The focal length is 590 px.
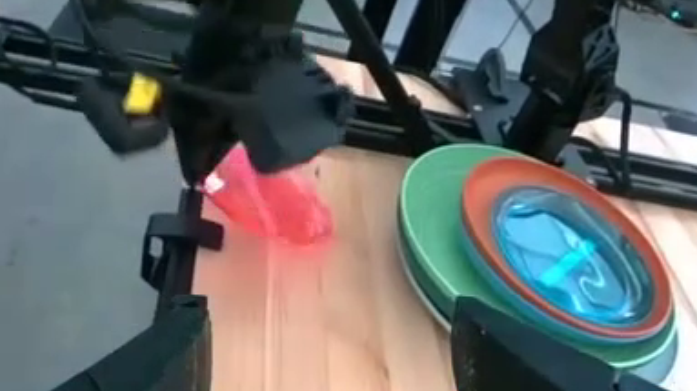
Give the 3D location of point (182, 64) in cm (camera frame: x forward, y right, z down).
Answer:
(34.5, -9.9, -7.8)

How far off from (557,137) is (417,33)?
0.441 metres

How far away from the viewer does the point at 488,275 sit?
0.469 meters

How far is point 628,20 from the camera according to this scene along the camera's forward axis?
3844 mm

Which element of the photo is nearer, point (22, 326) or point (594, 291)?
point (594, 291)

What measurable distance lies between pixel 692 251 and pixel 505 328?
2.213ft

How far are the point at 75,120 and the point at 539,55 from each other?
5.042 feet

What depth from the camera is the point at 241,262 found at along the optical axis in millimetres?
465

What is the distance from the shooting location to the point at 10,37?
54.8 centimetres

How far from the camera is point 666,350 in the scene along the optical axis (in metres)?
0.511

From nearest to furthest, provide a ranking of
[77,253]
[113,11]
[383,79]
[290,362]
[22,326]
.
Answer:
[113,11] → [290,362] → [383,79] → [22,326] → [77,253]

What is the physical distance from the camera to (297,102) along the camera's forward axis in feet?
1.124

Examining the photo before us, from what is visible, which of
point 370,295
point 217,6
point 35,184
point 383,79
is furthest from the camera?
point 35,184

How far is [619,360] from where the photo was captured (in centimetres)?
45.2

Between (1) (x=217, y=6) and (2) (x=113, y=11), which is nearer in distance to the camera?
(2) (x=113, y=11)

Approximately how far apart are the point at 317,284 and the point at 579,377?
404 millimetres

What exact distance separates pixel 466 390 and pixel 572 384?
2.9 centimetres

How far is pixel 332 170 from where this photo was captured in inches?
23.13

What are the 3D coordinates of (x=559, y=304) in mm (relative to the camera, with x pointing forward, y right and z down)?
(472, 161, 85)

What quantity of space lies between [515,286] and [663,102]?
119.17 inches

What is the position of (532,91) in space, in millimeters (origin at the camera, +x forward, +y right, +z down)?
(656, 193, -110)

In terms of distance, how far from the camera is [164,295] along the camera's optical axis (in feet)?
1.381

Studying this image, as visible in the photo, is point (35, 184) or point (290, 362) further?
point (35, 184)
